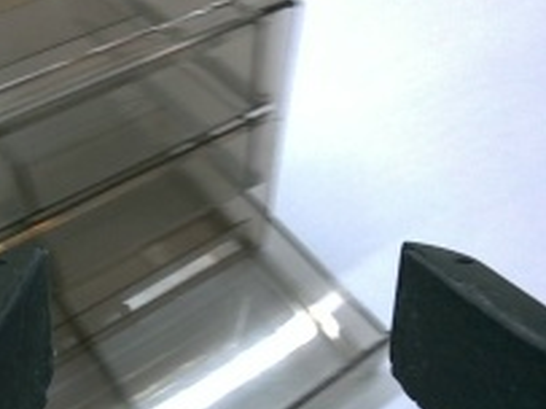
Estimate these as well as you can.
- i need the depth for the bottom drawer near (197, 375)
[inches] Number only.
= 7.6
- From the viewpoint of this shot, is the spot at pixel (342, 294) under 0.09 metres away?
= Nope.
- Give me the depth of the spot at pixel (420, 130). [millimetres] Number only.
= 293
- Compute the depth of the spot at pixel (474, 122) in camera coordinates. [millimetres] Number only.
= 301
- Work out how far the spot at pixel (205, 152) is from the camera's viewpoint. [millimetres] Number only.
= 175
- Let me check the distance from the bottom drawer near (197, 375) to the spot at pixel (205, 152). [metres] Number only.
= 0.076
